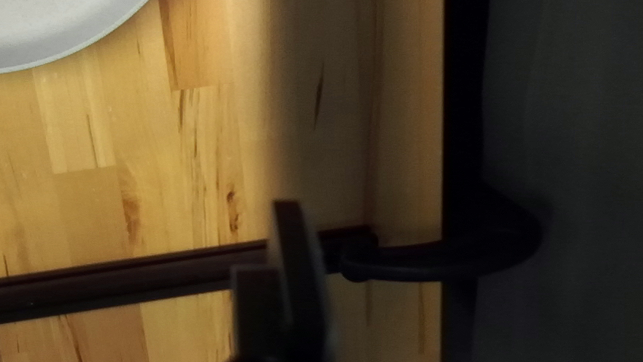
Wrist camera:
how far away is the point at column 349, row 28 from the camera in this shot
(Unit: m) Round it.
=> 0.43 m.
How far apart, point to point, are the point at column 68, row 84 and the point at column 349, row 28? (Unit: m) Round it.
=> 0.15 m.
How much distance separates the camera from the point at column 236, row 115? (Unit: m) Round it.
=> 0.43 m.
